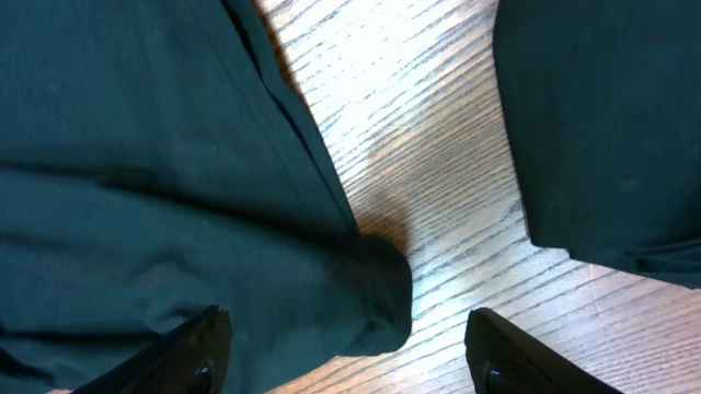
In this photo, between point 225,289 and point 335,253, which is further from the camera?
point 225,289

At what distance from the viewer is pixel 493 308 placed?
0.702 ft

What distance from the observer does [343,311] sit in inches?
8.13

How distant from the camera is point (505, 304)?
21.2 centimetres

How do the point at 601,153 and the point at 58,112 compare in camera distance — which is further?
the point at 58,112

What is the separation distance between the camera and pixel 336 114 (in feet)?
0.64

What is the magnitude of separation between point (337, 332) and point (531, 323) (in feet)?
0.38

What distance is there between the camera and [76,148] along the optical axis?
227 millimetres

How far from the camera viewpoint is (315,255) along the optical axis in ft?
0.69

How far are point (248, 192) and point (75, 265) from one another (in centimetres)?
15.0

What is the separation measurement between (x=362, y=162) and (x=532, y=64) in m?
0.10

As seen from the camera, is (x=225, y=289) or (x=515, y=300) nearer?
(x=515, y=300)

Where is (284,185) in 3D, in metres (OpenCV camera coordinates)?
(-0.038, -0.006, 0.214)

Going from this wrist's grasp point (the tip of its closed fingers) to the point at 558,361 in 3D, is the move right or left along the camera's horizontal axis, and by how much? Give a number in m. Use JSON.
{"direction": "right", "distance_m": 0.038}

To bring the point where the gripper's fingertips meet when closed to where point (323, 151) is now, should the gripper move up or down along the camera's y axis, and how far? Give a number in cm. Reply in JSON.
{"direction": "up", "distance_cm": 6.0}

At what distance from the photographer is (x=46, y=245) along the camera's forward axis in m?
0.26

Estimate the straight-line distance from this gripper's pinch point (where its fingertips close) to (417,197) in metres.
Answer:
0.12

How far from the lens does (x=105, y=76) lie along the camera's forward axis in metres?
0.21

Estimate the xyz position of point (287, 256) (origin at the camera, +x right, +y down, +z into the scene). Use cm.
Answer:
(-3.6, 3.7, 21.4)

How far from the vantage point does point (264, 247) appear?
0.711ft

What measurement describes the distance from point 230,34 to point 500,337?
0.619 feet

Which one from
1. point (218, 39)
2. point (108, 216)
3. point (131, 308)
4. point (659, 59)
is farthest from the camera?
point (131, 308)

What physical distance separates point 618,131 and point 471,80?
7.1cm

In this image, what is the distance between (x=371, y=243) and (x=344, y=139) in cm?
6.4

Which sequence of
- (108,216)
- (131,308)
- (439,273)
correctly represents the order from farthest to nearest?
(131,308)
(108,216)
(439,273)

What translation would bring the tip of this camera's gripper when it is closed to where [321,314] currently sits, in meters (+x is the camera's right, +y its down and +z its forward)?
(-0.015, 0.036, 0.117)

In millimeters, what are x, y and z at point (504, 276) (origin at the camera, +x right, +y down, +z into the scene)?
(92, 47, 206)
